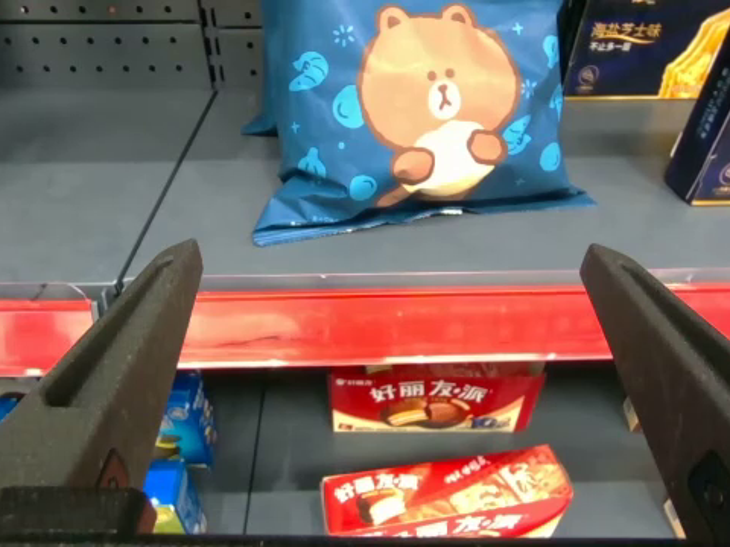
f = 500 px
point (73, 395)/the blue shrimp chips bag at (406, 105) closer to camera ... Point (73, 395).
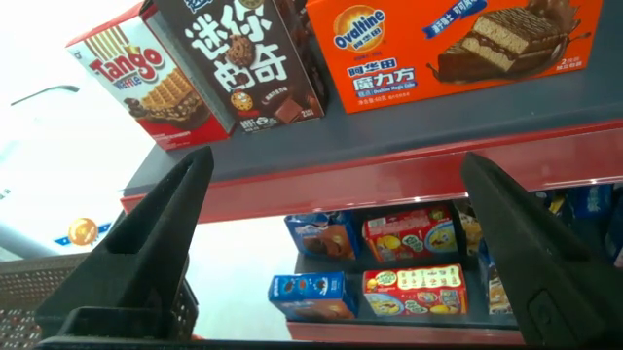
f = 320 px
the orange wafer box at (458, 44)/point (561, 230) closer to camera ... Point (561, 230).
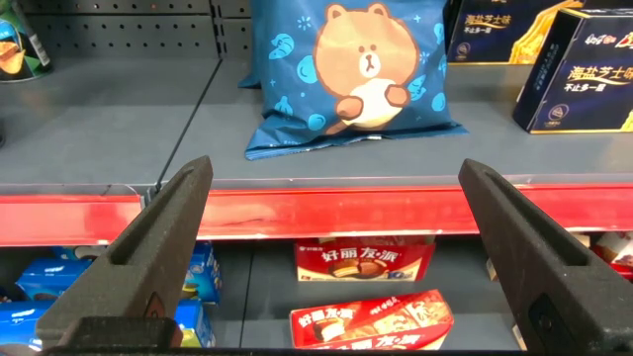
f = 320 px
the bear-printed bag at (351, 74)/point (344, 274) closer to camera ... The bear-printed bag at (351, 74).
